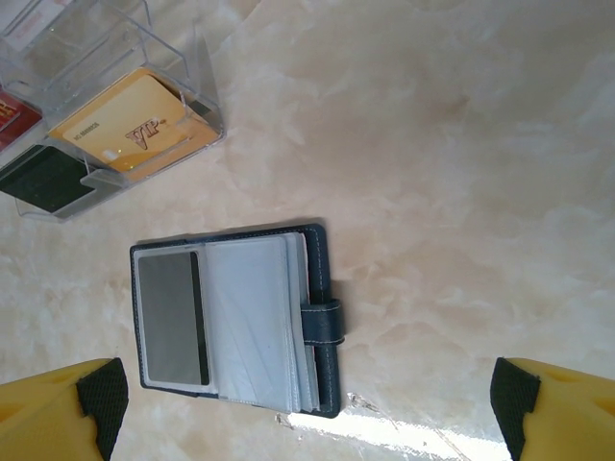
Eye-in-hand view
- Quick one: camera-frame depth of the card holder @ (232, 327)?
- Its depth is about 0.222 m.
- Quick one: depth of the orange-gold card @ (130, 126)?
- Its depth is about 0.227 m.
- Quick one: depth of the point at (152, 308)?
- Its depth is about 0.256 m.
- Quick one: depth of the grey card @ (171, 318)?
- Its depth is about 0.248 m.
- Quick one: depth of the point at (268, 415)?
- Its depth is about 0.225 m.
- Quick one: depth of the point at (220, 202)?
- Its depth is about 0.241 m.
